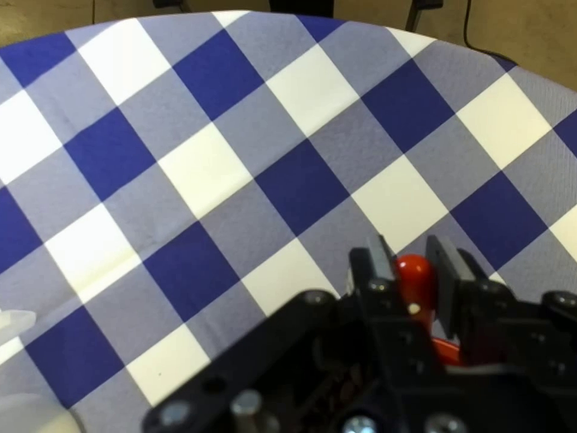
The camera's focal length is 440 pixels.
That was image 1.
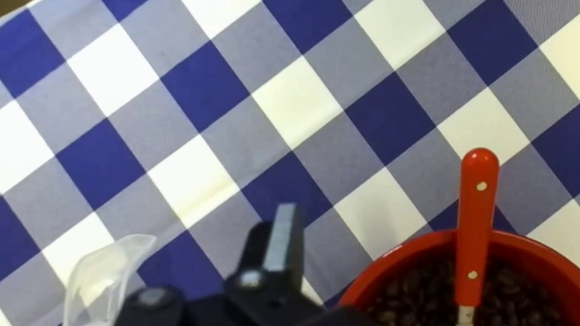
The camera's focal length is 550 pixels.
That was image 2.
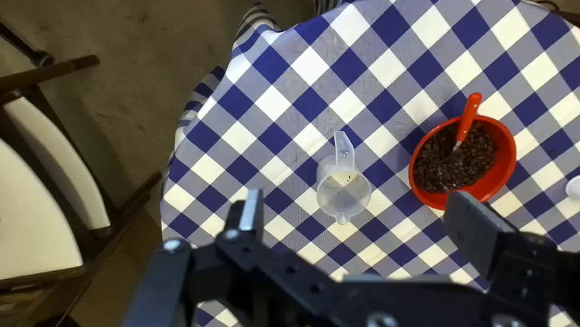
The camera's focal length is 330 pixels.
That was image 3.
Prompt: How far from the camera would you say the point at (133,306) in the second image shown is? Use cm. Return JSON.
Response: {"result_cm": 10.8}

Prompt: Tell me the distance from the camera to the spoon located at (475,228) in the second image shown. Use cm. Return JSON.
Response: {"result_cm": 26.4}

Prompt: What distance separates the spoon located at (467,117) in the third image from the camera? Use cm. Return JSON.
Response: {"result_cm": 47.1}

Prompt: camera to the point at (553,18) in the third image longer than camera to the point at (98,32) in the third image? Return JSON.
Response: {"result": false}

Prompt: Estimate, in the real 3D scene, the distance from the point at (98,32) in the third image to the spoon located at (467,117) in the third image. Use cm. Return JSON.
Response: {"result_cm": 122.5}

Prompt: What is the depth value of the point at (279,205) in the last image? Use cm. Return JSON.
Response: {"result_cm": 61.1}

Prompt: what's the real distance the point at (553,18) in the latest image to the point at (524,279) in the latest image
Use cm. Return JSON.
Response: {"result_cm": 56.1}

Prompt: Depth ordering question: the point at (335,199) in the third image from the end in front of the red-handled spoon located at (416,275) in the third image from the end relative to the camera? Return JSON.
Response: {"result": false}

